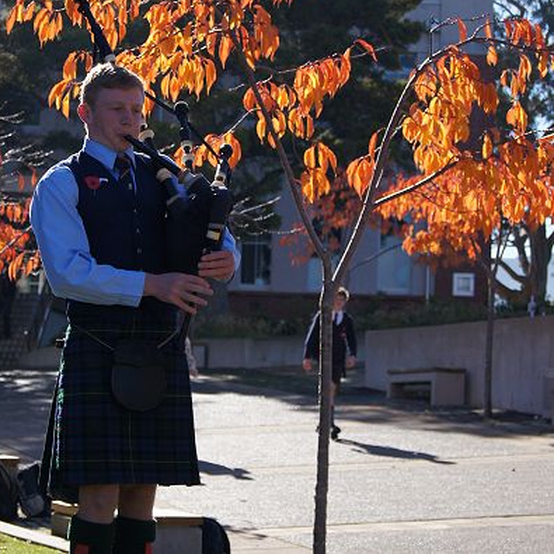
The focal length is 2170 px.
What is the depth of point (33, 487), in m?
14.008
